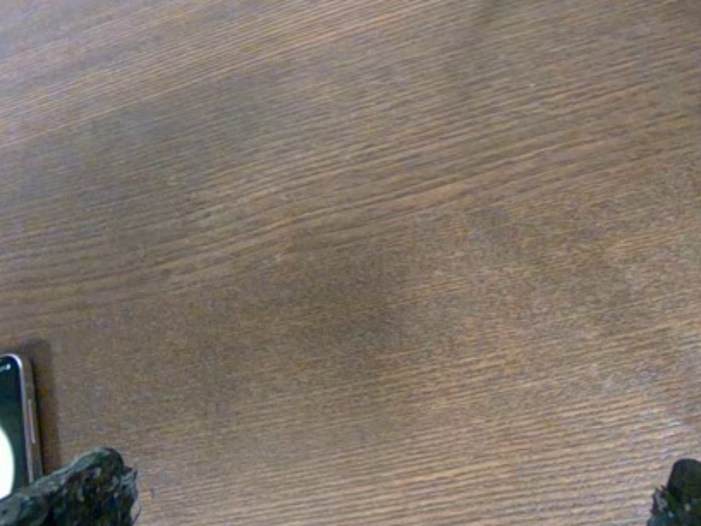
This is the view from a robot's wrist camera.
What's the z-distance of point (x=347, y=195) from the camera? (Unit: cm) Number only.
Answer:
24.7
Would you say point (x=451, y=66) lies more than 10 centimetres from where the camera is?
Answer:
yes
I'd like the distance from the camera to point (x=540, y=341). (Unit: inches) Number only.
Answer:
8.0
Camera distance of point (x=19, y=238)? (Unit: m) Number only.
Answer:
0.293
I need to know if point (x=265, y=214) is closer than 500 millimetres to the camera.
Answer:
yes
